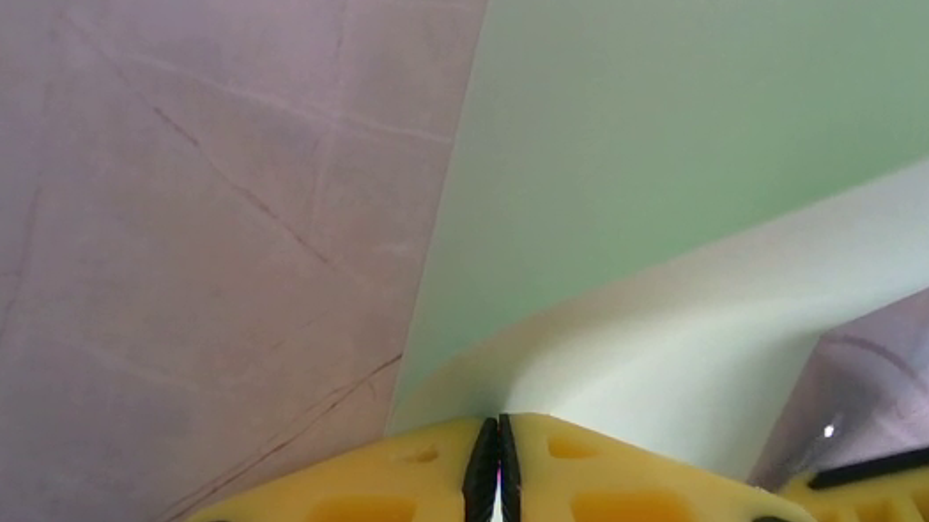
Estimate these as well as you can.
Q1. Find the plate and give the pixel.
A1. no plate visible

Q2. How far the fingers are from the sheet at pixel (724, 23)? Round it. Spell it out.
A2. six centimetres

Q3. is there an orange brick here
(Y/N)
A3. N

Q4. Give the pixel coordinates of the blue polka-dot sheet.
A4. not in frame

